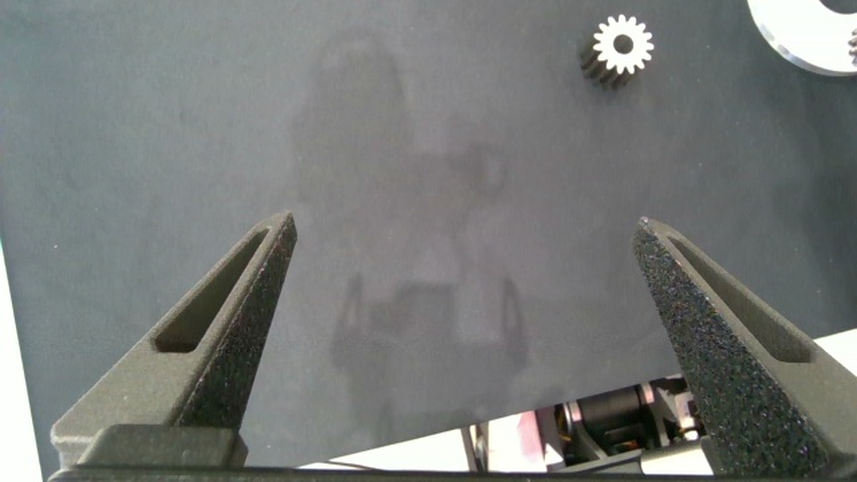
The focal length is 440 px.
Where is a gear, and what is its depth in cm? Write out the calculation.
Location: (613, 55)
Opposite edges: (593, 35), (641, 68)
Size in the image = sqrt((641 - 593)^2 + (68 - 35)^2) = 58 px
Actual size: about 4.1 cm
Distance = focal length * actual size / size in the image = 440 * 4.1 / 58 = 31.1 cm
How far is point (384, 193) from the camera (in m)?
0.313
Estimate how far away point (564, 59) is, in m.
0.325
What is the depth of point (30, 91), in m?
0.307
